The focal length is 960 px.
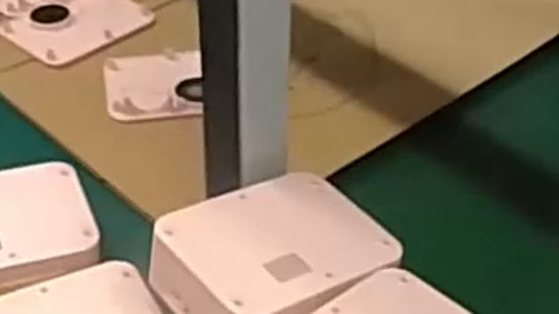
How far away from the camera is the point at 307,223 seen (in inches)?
22.80

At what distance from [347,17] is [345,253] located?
1.411ft

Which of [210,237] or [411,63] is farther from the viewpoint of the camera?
[411,63]

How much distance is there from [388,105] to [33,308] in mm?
369

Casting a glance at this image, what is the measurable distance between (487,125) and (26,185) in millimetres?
397

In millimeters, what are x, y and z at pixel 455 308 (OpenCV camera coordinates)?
(98, 85, 538)

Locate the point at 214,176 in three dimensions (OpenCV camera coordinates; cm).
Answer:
(-4.2, 1.3, 63.0)

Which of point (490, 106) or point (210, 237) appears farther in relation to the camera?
point (490, 106)

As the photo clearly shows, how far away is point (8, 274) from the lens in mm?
632

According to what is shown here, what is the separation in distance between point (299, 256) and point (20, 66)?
42.0cm

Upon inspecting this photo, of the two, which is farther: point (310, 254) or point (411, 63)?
point (411, 63)

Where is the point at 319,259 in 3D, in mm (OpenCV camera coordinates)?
(23, 59, 553)

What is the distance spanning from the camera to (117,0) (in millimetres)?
951

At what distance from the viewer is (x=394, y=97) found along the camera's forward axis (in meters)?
0.84

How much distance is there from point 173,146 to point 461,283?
254 mm

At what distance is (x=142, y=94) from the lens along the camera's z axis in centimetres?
82.4

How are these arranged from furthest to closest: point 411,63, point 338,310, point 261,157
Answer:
point 411,63, point 261,157, point 338,310

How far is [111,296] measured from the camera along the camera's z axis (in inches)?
24.00

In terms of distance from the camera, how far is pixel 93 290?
61.2 cm

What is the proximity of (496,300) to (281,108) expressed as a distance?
0.877 ft

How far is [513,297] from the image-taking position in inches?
29.42

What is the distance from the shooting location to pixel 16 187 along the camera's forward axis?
2.245ft

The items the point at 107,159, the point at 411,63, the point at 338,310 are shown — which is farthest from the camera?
the point at 411,63
